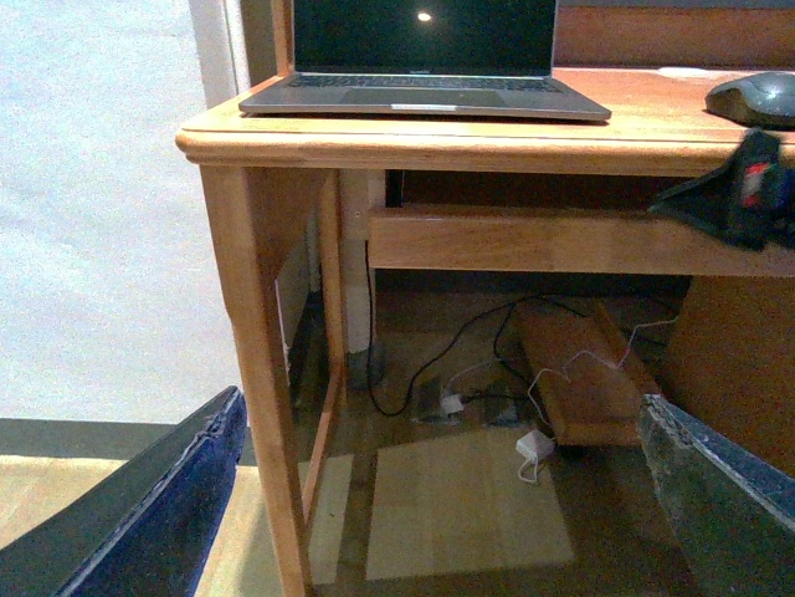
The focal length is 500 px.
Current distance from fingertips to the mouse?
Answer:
I estimate 0.443 m.
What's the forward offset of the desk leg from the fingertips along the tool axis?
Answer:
The desk leg is 0.321 m ahead.
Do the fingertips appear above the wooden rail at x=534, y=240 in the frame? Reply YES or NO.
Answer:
NO.
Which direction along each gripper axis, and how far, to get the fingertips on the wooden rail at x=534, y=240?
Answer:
Go 0.099 m right, 0.080 m down and 0.282 m forward.
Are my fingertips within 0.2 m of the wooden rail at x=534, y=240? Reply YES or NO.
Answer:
NO
